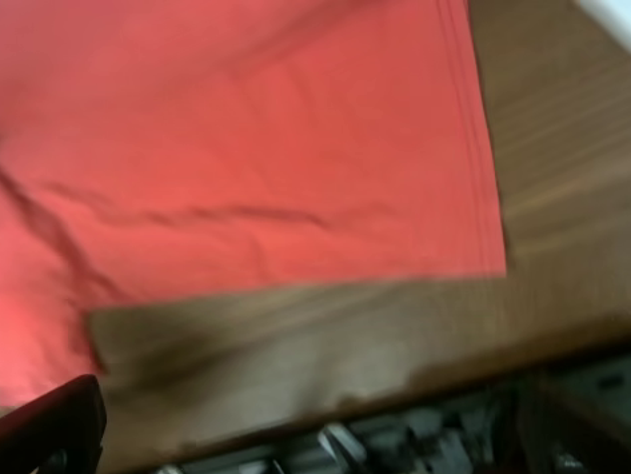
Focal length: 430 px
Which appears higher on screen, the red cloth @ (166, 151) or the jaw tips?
The red cloth @ (166, 151)
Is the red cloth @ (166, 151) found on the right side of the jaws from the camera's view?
Nope
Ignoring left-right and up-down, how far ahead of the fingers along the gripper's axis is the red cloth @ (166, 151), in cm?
29.6 cm
